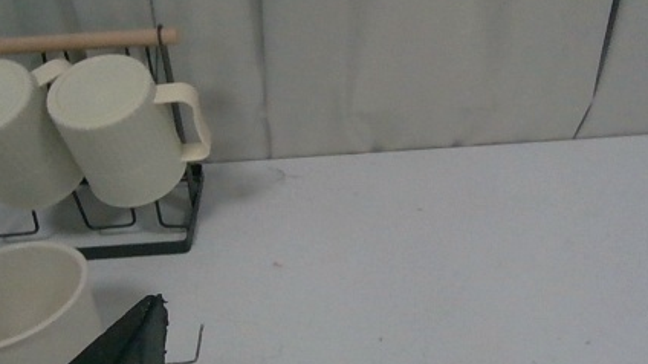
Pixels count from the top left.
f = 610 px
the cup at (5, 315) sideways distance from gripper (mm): left by 230
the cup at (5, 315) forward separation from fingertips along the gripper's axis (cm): 21.8
